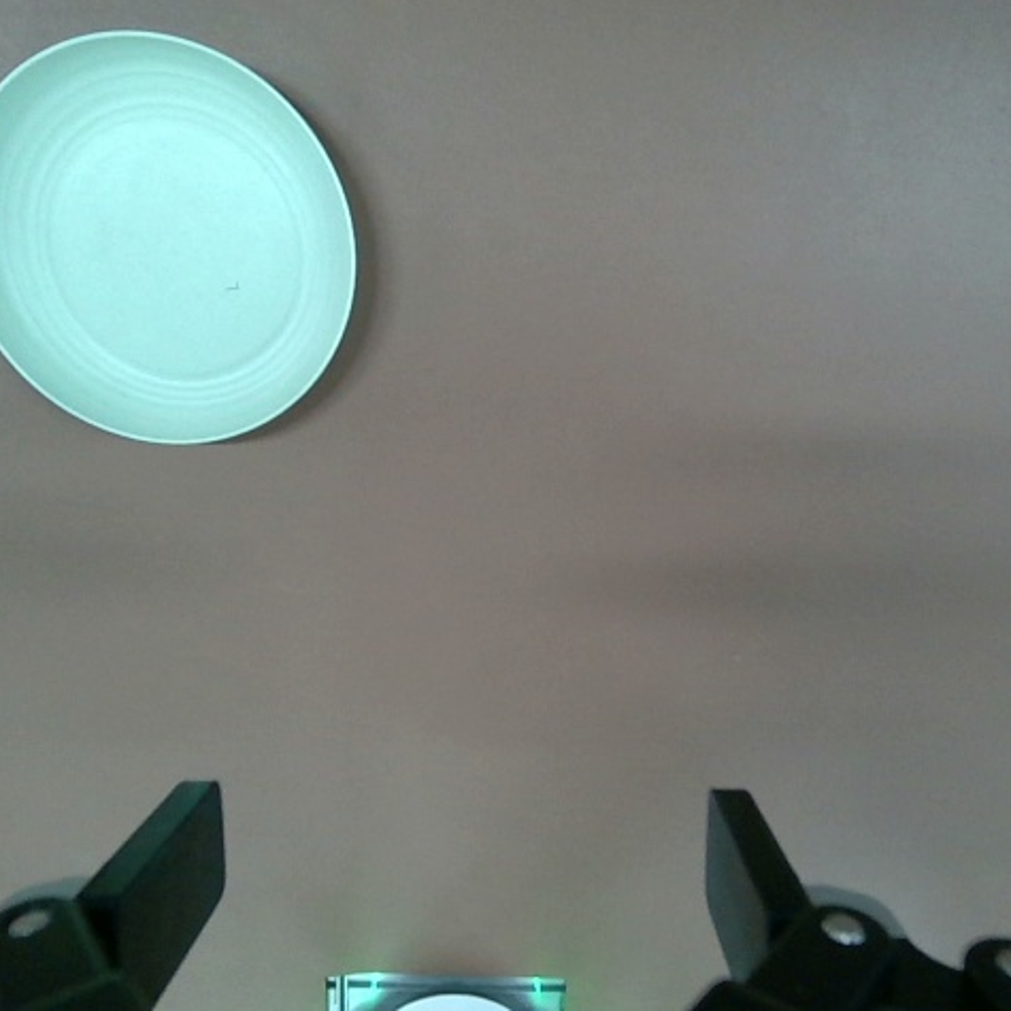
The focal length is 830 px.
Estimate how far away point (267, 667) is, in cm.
57.5
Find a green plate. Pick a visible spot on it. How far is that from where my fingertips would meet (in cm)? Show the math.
Where the fingertips would meet: at (472, 803), depth ≈ 16.4 cm
Green plate: at (152, 235), depth ≈ 48.6 cm
Forward = object depth - fingertip depth = 48.6 - 16.4 = 32.2 cm
Right of the fingertips ≈ -21.1 cm
Down from the fingertips ≈ -21.9 cm
Straight-line distance = √(forward² + right² + down²) = √(32.2² + (-21.1)² + (-21.9)²) = 44.3 cm
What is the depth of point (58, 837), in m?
0.61
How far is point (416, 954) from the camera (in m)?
0.66
